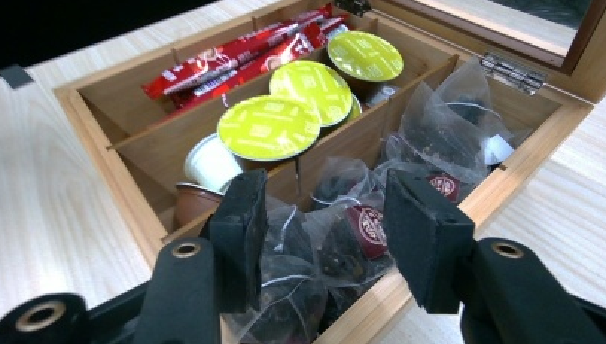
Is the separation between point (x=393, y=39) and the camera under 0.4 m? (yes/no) Yes
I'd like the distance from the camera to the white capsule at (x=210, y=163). 0.19 m
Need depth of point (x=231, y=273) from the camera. 0.07 m
